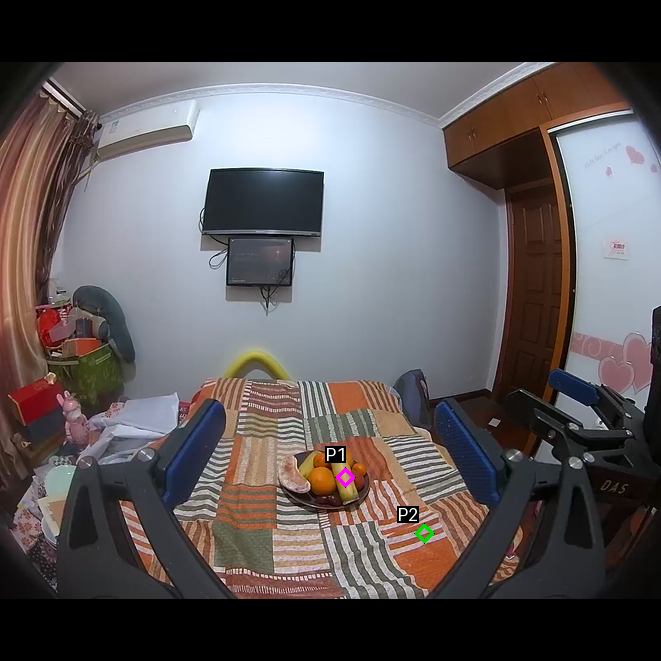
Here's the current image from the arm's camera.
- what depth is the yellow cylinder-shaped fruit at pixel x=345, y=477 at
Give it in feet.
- Looks like 1.4 ft.
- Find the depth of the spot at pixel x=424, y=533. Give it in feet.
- 1.1 ft or so.
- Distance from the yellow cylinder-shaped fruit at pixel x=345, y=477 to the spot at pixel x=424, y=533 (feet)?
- I'd say 0.6 ft.
